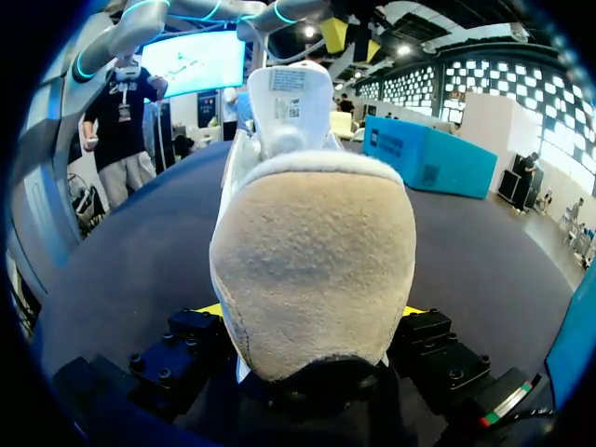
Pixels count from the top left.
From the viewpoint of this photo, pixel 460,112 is 376.5 centimetres away.
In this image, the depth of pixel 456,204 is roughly 34.1 centimetres.
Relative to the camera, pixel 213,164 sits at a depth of 46.2 centimetres.
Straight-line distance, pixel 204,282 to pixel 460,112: 679.3 centimetres.
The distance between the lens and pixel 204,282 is 15.1 centimetres.
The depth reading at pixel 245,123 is 253.7 centimetres.
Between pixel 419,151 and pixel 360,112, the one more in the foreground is pixel 419,151.
